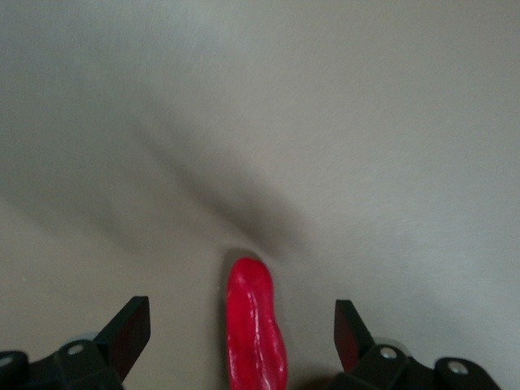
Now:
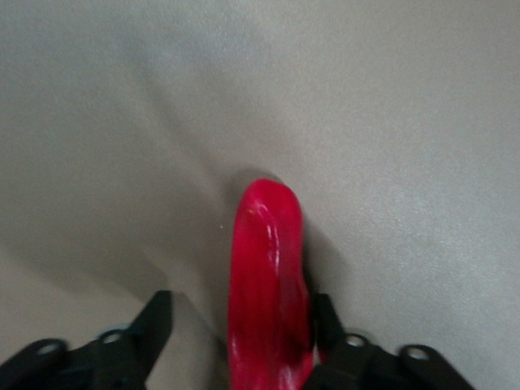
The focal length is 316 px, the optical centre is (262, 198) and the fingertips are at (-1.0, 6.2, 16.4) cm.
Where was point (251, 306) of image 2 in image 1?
[241, 346]
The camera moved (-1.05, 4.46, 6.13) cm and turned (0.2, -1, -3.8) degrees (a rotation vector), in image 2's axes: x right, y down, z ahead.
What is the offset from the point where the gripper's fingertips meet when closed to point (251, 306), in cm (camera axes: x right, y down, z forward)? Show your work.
In image 1: (241, 346)
Lens distortion: small
With the camera's turn undone = (241, 346) rotated by (-0.2, 1, 3.8) degrees = (237, 346)
Parallax in y = 346 − 306 = 40 px
Pixels from centre = 346 − 198 = 148 px
Depth = (focal length × move down − pixels from centre × move ahead) / parallax = (316 × 4.46 − 148 × 6.13) / 40 = (1409.36 − 907.24) / 40 = 502.12 / 40 = 12.6 cm
Right of the camera = (x − centre x) × depth / focal length = (251 − 262) × 12.6 / 316 = -0.4 cm
Down from the camera = (y − centre y) × depth / focal length = (306 − 198) × 12.6 / 316 = 4.3 cm
From the fingertips = (right, down, depth) − fingertips = (-0.4, 4.3, 12.6) − (-1.0, 6.2, 16.4) = (0.6, -1.9, -3.8) cm
Between the fingers? no
